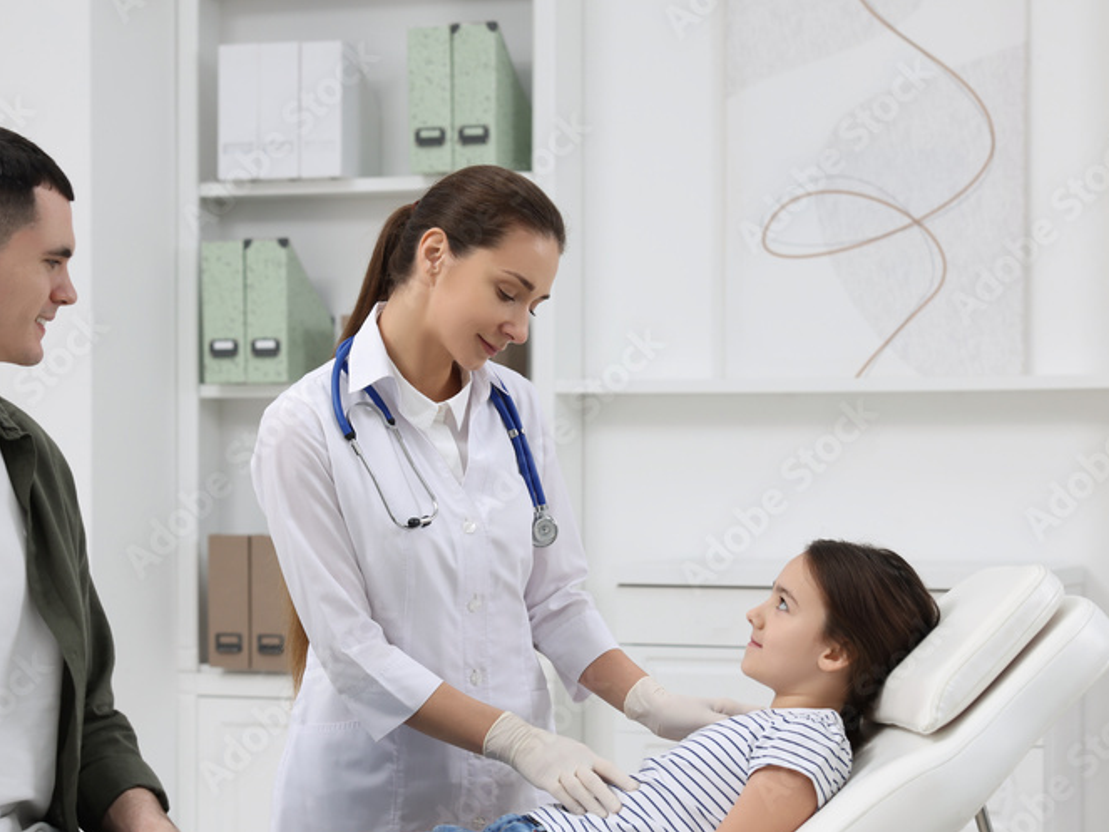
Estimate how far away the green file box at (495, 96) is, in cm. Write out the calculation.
Edges: (490, 22), (491, 165)
Real span: about 31.1 cm
Span in the image = sqrt((491 - 490)^2 + (165 - 22)^2) = 143 px
Focal length: about 1460 px
Depth = focal length * real span / span in the image = 1460 * 31.1 / 143 = 317.5 cm
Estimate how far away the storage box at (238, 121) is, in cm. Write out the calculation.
Edges: (239, 44), (238, 180)
Real span: about 31.2 cm
Span in the image = sqrt((239 - 238)^2 + (180 - 44)^2) = 136 px
Depth = focal length * real span / span in the image = 1460 * 31.2 / 136 = 334.9 cm
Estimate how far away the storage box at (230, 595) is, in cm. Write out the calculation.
Edges: (227, 534), (227, 671)
Real span: about 31.3 cm
Span in the image = 671 - 534 = 137 px
Depth = focal length * real span / span in the image = 1460 * 31.3 / 137 = 333.6 cm
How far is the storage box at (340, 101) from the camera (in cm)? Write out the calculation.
Edges: (339, 40), (339, 177)
Real span: about 30.9 cm
Span in the image = 177 - 40 = 137 px
Depth = focal length * real span / span in the image = 1460 * 30.9 / 137 = 329.3 cm
